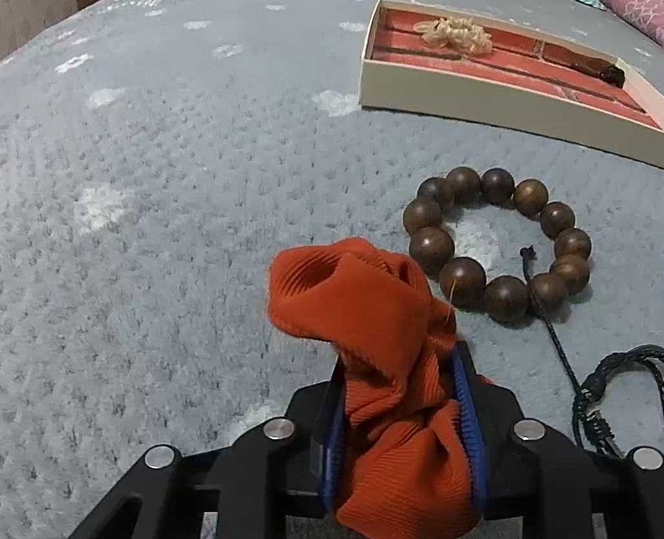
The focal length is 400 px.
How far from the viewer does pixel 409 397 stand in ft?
0.291

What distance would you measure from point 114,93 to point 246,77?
0.390 feet

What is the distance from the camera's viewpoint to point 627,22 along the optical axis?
37.11 inches

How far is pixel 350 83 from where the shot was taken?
0.293 meters

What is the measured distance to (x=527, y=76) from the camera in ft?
1.104

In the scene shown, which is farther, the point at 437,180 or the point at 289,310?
the point at 437,180

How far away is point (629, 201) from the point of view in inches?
8.31

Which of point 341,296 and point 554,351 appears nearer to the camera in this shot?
point 341,296

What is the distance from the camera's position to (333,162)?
219mm

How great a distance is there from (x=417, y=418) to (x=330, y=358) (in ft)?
0.193

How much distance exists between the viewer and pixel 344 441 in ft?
0.272

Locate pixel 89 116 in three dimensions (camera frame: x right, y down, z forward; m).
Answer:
(-0.194, -0.113, 0.252)

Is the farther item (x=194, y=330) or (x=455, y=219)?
(x=455, y=219)

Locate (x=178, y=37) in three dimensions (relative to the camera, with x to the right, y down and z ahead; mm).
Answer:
(-190, -262, 381)

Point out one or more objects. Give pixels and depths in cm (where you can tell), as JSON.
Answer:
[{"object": "wooden bead bracelet", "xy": [493, 240]}, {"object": "bunched orange scrunchie", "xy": [364, 298], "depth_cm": 8.9}, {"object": "cream tray", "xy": [531, 105], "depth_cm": 23.8}, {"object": "black braided bracelet", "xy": [647, 401]}]

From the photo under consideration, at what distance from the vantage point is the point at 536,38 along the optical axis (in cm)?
38.4

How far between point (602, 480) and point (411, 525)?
0.128ft

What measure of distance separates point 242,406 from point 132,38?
0.479 meters
